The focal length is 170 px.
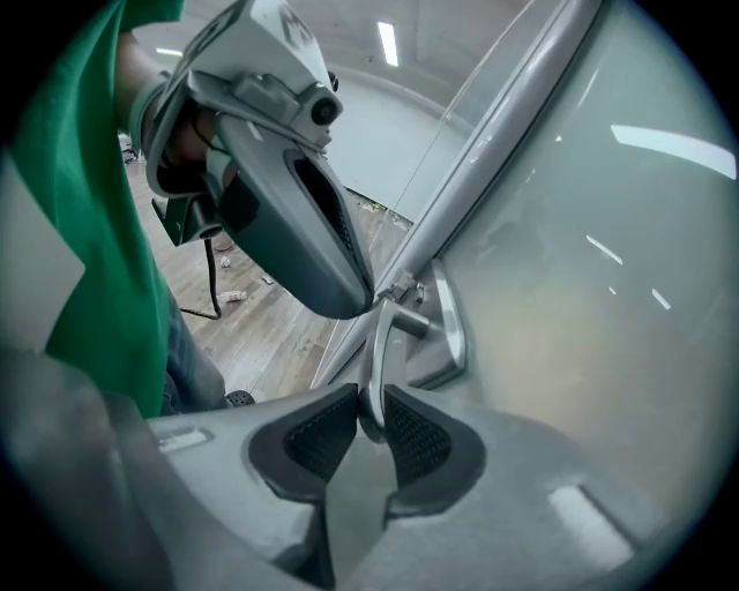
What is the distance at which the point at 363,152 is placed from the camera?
3.444 m

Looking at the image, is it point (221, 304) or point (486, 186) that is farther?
point (221, 304)

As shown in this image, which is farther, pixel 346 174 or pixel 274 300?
pixel 346 174

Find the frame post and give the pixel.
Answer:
(507, 139)

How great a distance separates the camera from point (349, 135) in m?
3.204

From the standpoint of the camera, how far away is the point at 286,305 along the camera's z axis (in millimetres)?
1283

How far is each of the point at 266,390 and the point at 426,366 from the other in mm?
1054

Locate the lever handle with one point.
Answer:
[377,341]

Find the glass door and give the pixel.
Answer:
(579, 290)

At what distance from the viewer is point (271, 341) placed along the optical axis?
3.426 feet

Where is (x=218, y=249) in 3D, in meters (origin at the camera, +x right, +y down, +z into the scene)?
(-1.428, -0.434, 1.311)

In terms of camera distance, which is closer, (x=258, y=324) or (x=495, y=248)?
(x=495, y=248)

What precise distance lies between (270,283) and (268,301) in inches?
8.08

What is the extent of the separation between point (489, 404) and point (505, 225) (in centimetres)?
15.7

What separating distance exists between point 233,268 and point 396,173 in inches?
158.36

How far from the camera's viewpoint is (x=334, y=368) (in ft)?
1.762

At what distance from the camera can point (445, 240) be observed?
0.722ft

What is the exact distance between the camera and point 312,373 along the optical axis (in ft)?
3.344

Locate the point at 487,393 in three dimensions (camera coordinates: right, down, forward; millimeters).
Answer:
(75, 63, 91)

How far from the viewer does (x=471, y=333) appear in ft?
0.428
